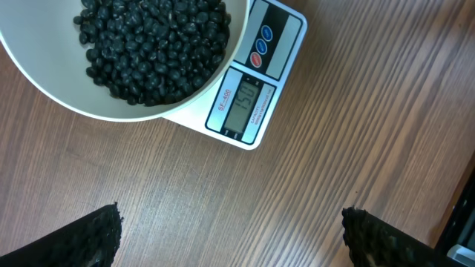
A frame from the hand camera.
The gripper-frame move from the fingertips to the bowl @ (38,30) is fifteen centimetres to the left, six centimetres up and thirteen centimetres forward.
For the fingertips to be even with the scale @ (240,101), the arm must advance seventeen centimetres.
